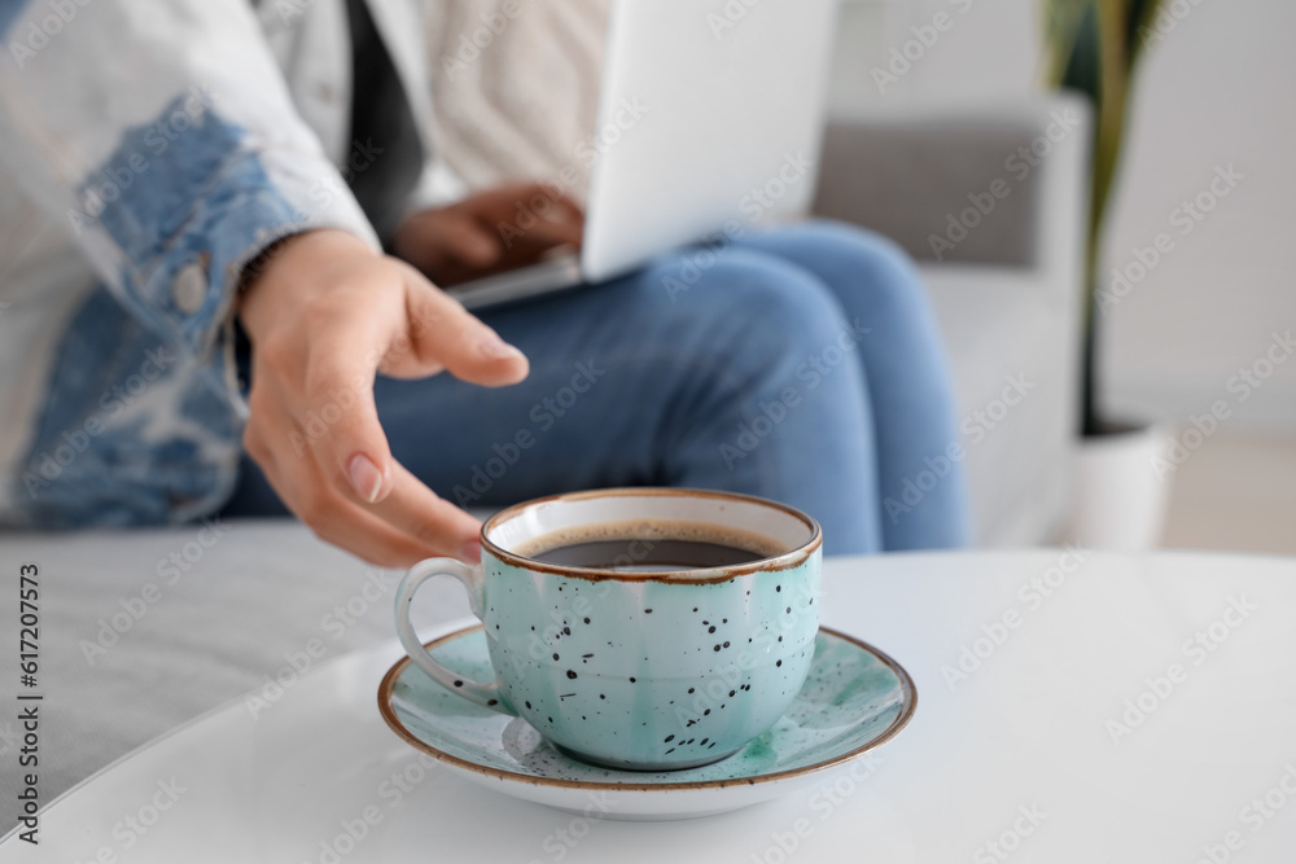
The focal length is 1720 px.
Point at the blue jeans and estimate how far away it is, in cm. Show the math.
Position in the image: (708, 393)
Edge pixels: (246, 460), (946, 377)
Size in the image = √((946 - 246)² + (460 - 377)²) = 705 px
True size ≈ 35.6 cm
Distance = focal length × true size / size in the image = 1720 × 35.6 / 705 = 86.9 cm
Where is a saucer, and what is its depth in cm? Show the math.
Position in the image: (740, 780)
Edge pixels: (402, 737), (907, 722)
Size in the image = √((907 - 402)² + (737 - 722)²) = 505 px
True size ≈ 15.4 cm
Distance = focal length × true size / size in the image = 1720 × 15.4 / 505 = 52.5 cm
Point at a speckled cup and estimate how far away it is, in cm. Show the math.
Position in the image: (638, 628)
Edge pixels: (397, 628), (817, 628)
Size in the image = 817 - 397 = 420 px
True size ≈ 12.4 cm
Distance = focal length × true size / size in the image = 1720 × 12.4 / 420 = 50.8 cm
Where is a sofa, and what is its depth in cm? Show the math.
Position in the image: (989, 279)
Edge pixels: (946, 108), (1051, 539)
Size in the image = √((1051 - 946)² + (539 - 108)²) = 444 px
True size ≈ 42.8 cm
Distance = focal length × true size / size in the image = 1720 × 42.8 / 444 = 165.8 cm
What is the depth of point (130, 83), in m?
0.73
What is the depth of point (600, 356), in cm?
86.6
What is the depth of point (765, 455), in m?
0.84
